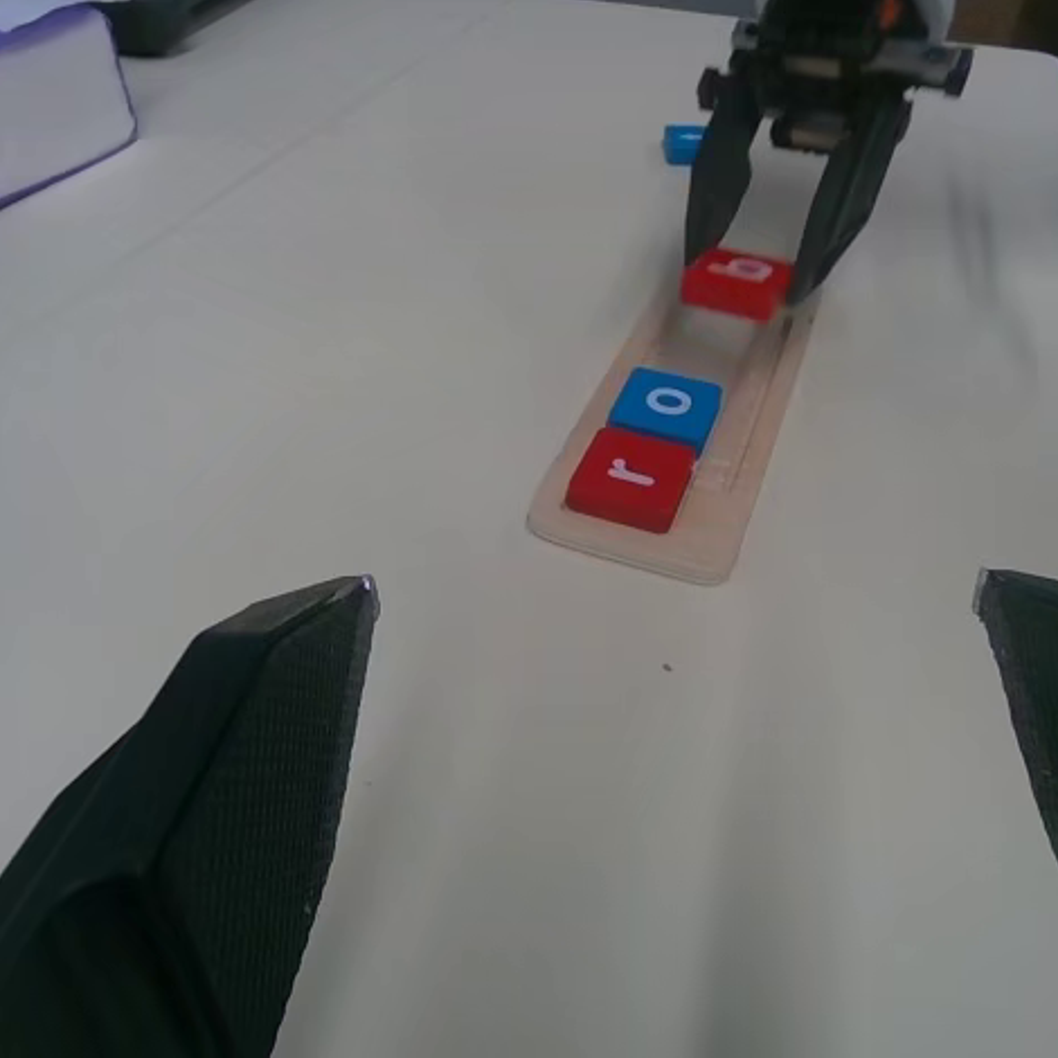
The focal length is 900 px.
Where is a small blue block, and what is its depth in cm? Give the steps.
Location: (667, 406)
Opposite edges: (623, 391), (715, 421)
Size in the image = √((715 - 623)² + (421 - 391)²) = 97 px
True size ≈ 3.1 cm
Distance from the camera = focal length × true size / size in the image = 900 × 3.1 / 97 = 28.8 cm
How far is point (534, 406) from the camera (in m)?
0.284
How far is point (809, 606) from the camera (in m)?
0.235
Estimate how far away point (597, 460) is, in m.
0.262
